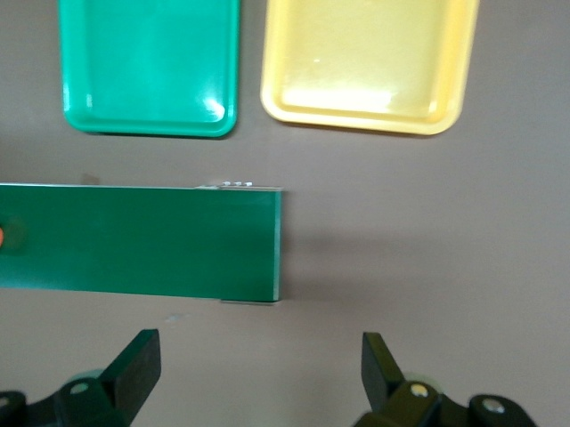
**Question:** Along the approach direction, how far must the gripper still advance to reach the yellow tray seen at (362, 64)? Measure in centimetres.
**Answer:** 34.2 centimetres

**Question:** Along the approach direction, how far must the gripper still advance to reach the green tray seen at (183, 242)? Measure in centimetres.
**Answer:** 30.0 centimetres

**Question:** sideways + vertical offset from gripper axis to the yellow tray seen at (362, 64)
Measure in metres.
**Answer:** 0.119 metres to the right, 0.232 metres up

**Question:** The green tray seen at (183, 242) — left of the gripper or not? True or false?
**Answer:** true

